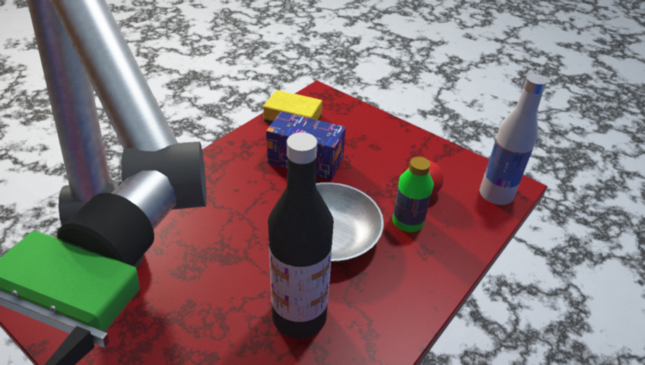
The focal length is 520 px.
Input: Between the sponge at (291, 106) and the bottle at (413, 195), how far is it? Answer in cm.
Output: Straight line: 36 centimeters.
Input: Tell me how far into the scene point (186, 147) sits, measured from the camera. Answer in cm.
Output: Roughly 51 centimeters from the viewpoint.
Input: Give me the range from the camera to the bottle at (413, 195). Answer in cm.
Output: Roughly 80 centimeters from the viewpoint.
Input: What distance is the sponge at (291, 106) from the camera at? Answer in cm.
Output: Approximately 104 centimeters.
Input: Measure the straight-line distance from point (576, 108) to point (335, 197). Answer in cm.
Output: I get 215 centimeters.
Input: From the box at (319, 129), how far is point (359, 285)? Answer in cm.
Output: About 30 centimeters.
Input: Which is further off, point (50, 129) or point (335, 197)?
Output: It would be point (50, 129).
